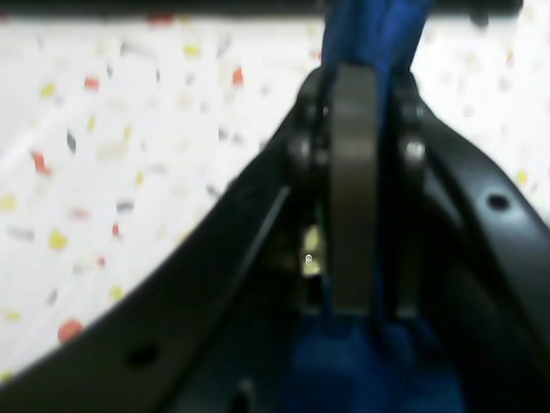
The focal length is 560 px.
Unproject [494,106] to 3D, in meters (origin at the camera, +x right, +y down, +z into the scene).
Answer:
(0.153, -0.069, 0.370)

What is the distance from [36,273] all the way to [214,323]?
31.1 centimetres

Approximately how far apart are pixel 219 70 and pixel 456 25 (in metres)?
0.171

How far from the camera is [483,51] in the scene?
37.9 cm

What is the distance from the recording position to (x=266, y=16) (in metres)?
0.383

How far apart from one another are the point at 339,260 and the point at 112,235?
0.277 metres

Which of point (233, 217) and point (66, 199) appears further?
point (66, 199)

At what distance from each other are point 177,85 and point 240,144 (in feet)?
0.188

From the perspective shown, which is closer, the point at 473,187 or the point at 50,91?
the point at 473,187

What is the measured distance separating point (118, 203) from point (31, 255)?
0.054 m

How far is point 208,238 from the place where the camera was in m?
0.079

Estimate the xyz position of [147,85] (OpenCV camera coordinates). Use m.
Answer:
(-0.080, -0.078, 0.375)

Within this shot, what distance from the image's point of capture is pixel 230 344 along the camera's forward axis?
0.069m

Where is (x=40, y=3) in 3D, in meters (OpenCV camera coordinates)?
(-0.147, -0.130, 0.377)

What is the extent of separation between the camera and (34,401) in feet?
0.186

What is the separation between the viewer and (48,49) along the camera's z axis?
0.380 m

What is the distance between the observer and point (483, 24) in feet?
1.261

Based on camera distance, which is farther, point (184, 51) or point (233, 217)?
point (184, 51)

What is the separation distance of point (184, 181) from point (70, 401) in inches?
12.13

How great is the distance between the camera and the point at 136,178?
36.1 cm

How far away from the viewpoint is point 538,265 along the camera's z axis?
66mm
